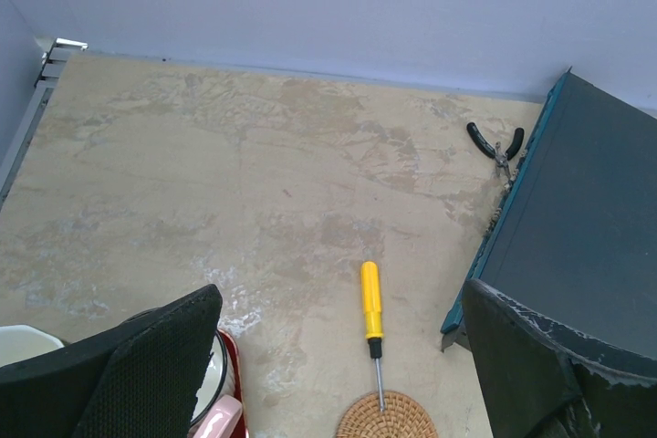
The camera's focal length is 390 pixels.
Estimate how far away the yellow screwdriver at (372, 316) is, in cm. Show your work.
Real span ~ 14.6 cm
Opposite edges: (368, 261), (381, 411)
Span in the image = sqrt((381 - 368)**2 + (411 - 261)**2) = 151 px
Depth = focal length * real span / span in the image = 390 * 14.6 / 151 = 37.7 cm
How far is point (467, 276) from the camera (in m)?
0.44
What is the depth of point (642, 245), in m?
0.46
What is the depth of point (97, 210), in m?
0.41
